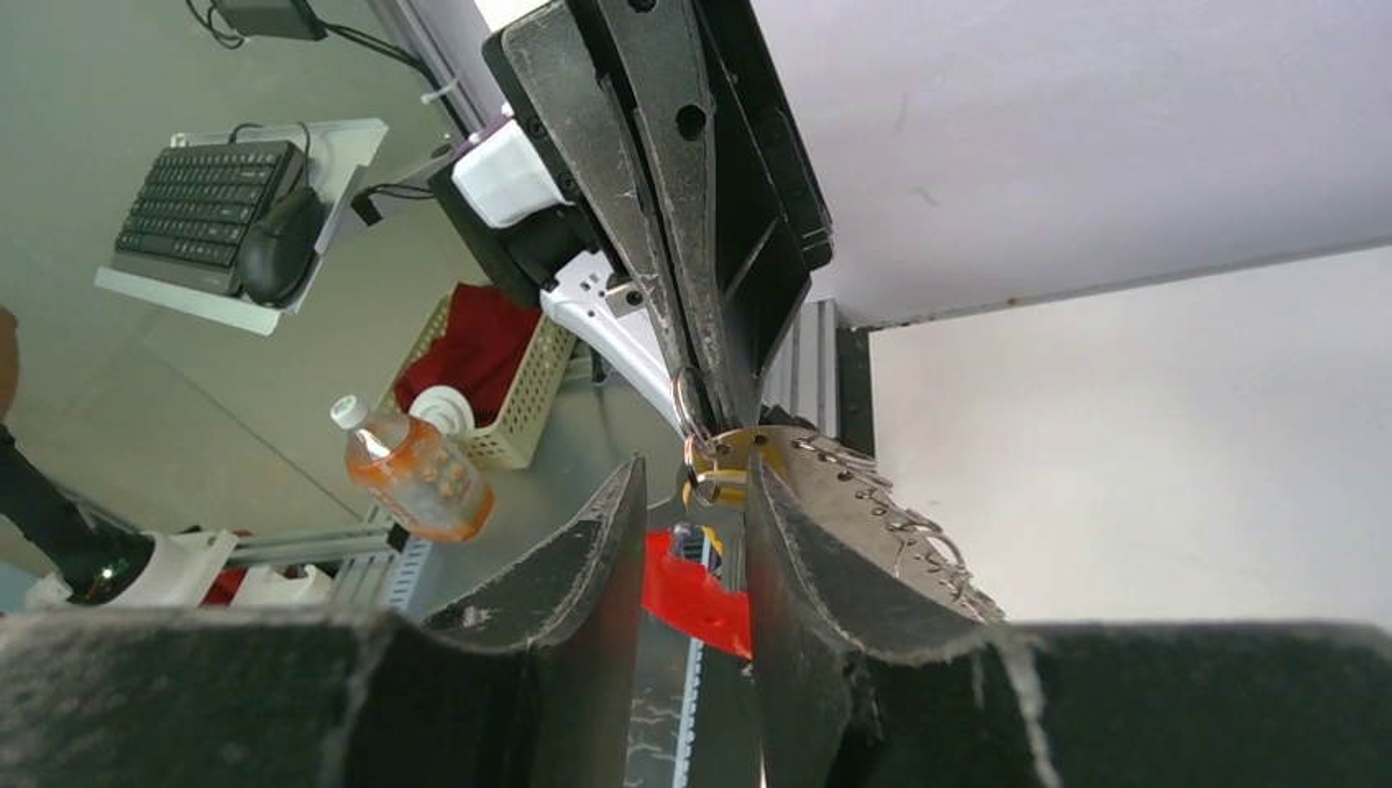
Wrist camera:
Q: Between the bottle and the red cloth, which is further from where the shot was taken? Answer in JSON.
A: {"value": "red cloth"}
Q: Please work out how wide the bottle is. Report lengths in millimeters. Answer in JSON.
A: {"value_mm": 88}
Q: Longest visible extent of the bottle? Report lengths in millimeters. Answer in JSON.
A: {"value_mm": 198}
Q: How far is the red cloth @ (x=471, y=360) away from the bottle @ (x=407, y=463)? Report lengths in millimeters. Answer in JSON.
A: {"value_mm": 255}
